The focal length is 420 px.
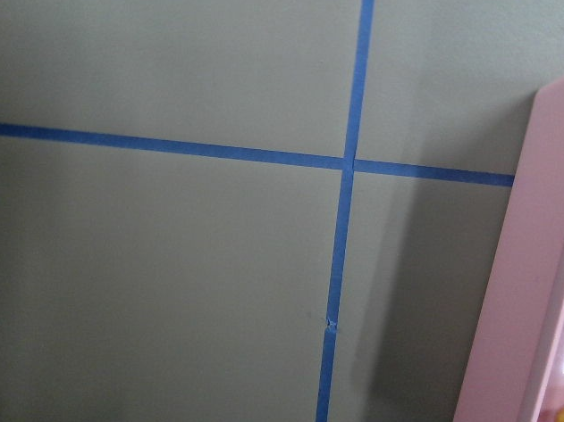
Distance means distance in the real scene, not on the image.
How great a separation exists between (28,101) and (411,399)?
402 millimetres

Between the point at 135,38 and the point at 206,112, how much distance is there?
0.080 meters

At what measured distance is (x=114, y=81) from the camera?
333mm

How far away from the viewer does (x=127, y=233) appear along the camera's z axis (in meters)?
0.342

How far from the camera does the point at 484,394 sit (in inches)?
12.21

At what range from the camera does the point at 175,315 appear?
348 mm

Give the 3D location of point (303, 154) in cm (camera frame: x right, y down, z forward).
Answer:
(1.7, -4.6, 33.8)

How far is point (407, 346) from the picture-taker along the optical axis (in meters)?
0.350

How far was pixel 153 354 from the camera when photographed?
1.150 feet

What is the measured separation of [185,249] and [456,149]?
23.6cm

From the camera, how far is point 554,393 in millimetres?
346

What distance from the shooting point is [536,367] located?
252 mm

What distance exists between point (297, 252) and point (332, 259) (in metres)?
0.030

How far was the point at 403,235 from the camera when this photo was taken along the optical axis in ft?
1.125

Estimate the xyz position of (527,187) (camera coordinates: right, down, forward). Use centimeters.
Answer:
(18.5, -1.8, 31.3)

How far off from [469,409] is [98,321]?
311 mm

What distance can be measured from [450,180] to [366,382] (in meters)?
0.184

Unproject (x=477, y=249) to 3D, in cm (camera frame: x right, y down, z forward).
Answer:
(16.2, 3.2, 34.3)
